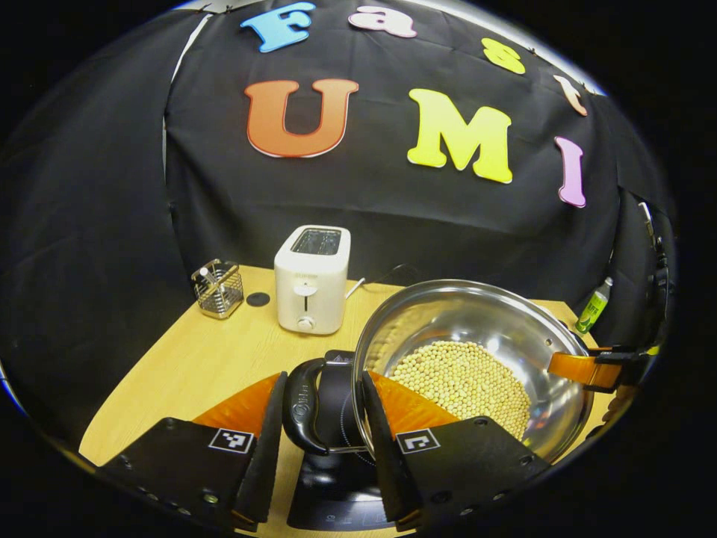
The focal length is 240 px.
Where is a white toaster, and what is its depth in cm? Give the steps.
Position in the image: (312, 258)
Edge pixels: (276, 275), (345, 282)
Span in pixels = sqrt((345 - 276)^2 + (282 - 275)^2) = 69 px
Physical span: about 11.4 cm
Distance = focal length * physical span / span in pixels = 240 * 11.4 / 69 = 39.7 cm
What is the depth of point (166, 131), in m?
0.517
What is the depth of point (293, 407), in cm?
11.4
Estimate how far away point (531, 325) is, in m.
0.206
